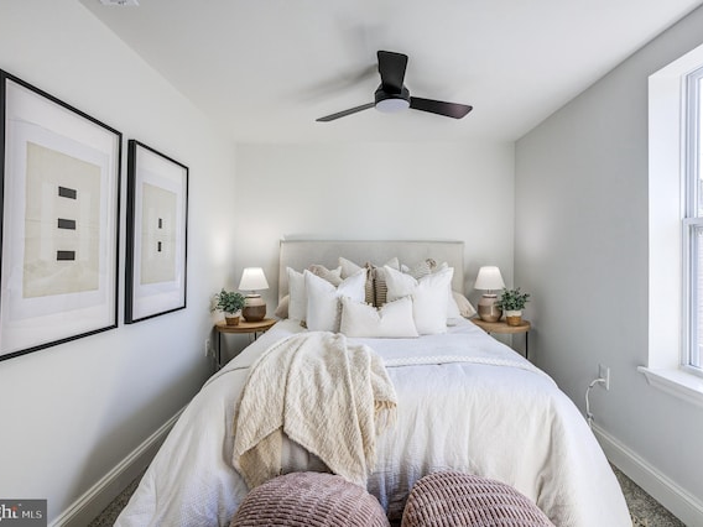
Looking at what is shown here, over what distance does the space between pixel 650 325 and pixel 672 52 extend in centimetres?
144

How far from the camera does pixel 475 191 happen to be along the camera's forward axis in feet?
11.9

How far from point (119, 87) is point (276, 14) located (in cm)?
95

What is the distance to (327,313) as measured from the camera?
253 cm

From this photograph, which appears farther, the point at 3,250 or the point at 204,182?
the point at 204,182

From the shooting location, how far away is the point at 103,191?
1783 mm

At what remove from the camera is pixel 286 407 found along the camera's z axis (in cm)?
142

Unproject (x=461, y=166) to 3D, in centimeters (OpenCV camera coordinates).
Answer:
(112, -99, 361)

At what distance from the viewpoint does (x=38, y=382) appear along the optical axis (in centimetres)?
148

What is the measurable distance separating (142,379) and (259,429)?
1.18 metres

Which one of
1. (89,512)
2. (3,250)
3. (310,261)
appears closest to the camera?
(3,250)

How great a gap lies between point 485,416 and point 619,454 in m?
1.37

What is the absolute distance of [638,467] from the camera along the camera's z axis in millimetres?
1986

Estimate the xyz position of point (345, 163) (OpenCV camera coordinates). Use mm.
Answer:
(-53, -1015, 3629)

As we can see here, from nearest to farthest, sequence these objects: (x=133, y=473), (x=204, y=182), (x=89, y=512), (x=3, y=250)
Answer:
(x=3, y=250) < (x=89, y=512) < (x=133, y=473) < (x=204, y=182)

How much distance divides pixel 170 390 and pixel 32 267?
1.41 meters

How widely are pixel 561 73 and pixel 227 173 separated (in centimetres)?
283

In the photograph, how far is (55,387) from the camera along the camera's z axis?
5.10 feet

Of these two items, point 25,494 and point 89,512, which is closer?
point 25,494

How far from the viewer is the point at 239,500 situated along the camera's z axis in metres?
1.45

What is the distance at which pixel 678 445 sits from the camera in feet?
5.78

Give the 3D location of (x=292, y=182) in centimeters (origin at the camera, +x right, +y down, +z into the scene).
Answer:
(-60, -83, 365)

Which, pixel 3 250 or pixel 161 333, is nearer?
pixel 3 250
